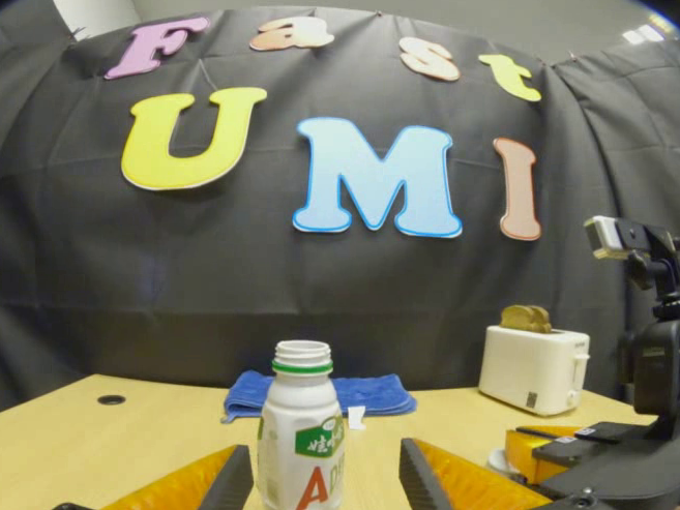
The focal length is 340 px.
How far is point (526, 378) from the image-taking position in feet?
1.650

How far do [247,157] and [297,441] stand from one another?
0.701 m

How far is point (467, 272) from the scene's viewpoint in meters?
0.712

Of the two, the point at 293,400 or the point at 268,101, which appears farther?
the point at 268,101

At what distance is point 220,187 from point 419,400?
2.209ft

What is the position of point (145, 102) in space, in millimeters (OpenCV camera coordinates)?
(-538, -531, 743)

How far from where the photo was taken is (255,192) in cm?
70.7

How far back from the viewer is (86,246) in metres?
0.648

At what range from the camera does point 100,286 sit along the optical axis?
0.634m

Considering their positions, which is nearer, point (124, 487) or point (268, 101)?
point (124, 487)

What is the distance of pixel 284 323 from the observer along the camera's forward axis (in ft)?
2.147

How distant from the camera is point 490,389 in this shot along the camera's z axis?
0.593 metres

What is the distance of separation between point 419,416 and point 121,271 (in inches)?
28.47

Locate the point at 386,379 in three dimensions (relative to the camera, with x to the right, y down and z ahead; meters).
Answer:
(0.102, 0.292, 0.643)

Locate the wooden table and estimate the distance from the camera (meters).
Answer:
(67, 443), 0.268 meters

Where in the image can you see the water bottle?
(299, 448)

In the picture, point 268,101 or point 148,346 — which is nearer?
point 148,346

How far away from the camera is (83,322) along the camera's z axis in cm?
61.2

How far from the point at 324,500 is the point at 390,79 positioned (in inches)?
39.62
